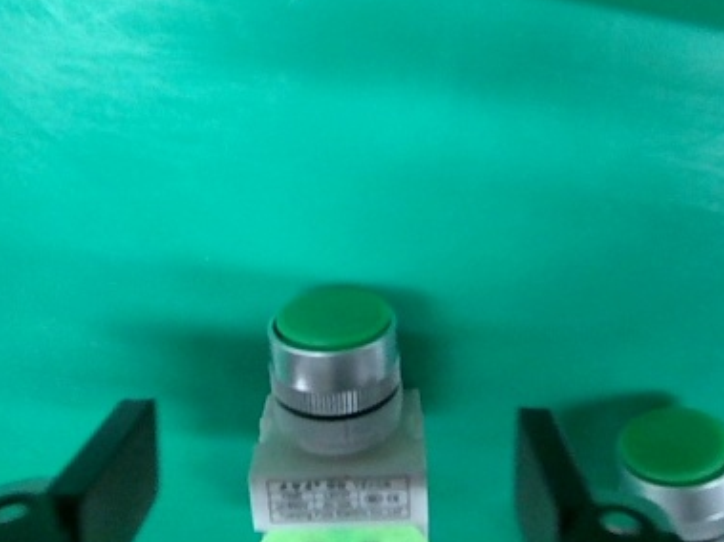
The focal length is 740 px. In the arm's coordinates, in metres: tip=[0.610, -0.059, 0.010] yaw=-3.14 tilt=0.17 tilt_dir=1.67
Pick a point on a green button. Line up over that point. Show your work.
Green button: pixel (335, 317)
Spot straight below the gripper: (336, 461)
Offset right in the image ≈ 0.001 m
Offset up in the image ≈ 0.034 m
Image right, in the arm's axes = (cos(yaw), sin(yaw)) = (cos(-3.14), sin(-3.14)) = (-1.000, -0.002)
Image up, in the arm's axes = (-sin(yaw), cos(yaw)) = (0.002, -1.000)
Move = offset right · image right + offset up · image up = 0.001 · (-1.000, -0.002) + 0.034 · (0.002, -1.000) = (-0.001, -0.034) m
New position = tip + move = (0.610, -0.059) + (-0.001, -0.034) = (0.609, -0.093) m
Distance to move = √((-0.001)² + (-0.034)²) = 0.034 m
Lined up before the move (within 0.02 m)? 0.034 ≥ 0.02, so no
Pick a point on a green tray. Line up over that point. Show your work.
Green tray: pixel (132, 63)
Spot straight below the gripper: (336, 461)
Offset right in the image ≈ -0.040 m
Offset up in the image ≈ 0.088 m
Image right, in the arm's axes = (cos(yaw), sin(yaw)) = (cos(-3.14), sin(-3.14)) = (-1.000, -0.002)
Image up, in the arm's axes = (-sin(yaw), cos(yaw)) = (0.002, -1.000)
Move = offset right · image right + offset up · image up = -0.040 · (-1.000, -0.002) + 0.088 · (0.002, -1.000) = (0.040, -0.088) m
New position = tip + move = (0.610, -0.059) + (0.040, -0.088) = (0.650, -0.147) m
Distance to move = √(0.040² + (-0.088)²) = 0.097 m
Lined up before the move (within 0.02 m)? 0.097 ≥ 0.02, so no
